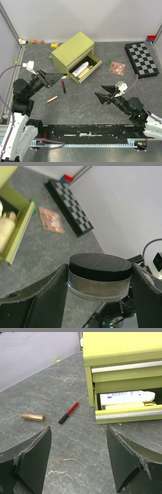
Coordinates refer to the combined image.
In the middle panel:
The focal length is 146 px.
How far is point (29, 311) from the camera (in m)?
0.062
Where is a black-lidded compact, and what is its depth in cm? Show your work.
Pixel: (99, 267)
Edges: (68, 274), (130, 280)
Size in the image = √((130 − 68)² + (280 − 274)²) = 62 px
Real size ≈ 5.7 cm
Depth = focal length × real size / size in the image = 146 × 5.7 / 62 = 13.4 cm
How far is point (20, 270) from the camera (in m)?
0.410
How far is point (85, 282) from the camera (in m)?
0.122
